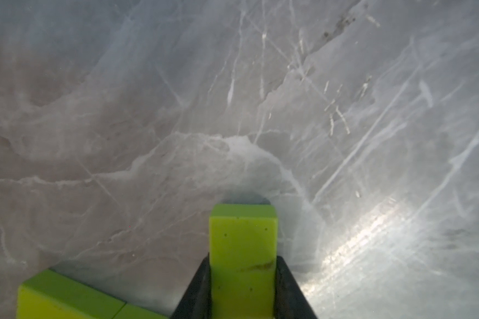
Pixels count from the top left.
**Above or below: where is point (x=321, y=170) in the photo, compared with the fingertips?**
Above

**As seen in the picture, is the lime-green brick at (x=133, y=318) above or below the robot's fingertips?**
Below

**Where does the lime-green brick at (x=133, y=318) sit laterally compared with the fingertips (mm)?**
Left 62mm

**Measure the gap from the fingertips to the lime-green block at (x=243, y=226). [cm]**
2.9cm

